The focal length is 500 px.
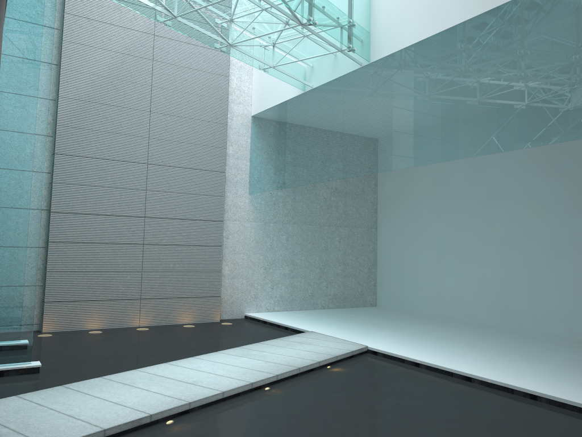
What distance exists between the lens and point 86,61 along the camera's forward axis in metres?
5.58

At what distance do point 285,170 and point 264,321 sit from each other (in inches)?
73.3

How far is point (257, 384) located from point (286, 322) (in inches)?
103

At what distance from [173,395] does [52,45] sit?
2713 millimetres

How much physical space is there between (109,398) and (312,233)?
4686 mm

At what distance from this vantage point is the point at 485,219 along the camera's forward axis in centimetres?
628

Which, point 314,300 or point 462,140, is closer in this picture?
point 462,140

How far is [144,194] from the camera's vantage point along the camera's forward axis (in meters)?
5.84

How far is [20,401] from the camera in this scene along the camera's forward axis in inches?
108

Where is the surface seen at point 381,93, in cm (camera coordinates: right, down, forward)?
(84, -99, 466)

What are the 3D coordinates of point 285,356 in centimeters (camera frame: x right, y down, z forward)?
(-4, 125, 405)

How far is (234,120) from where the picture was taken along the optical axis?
673 centimetres

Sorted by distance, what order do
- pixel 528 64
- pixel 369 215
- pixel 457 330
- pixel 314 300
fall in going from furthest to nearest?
pixel 369 215 → pixel 314 300 → pixel 457 330 → pixel 528 64

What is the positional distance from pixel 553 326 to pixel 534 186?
1556 millimetres

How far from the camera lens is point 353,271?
7634 millimetres

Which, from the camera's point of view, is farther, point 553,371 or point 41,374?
point 553,371

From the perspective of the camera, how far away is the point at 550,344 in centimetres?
489

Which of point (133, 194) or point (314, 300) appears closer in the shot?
point (133, 194)

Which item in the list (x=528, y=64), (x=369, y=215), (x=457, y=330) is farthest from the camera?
(x=369, y=215)

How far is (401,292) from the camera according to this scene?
24.3 feet

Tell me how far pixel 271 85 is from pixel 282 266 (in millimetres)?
2443

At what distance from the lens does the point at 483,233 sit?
6298 millimetres

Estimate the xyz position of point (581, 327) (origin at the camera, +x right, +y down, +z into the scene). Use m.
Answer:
(3.01, 1.31, 5.21)
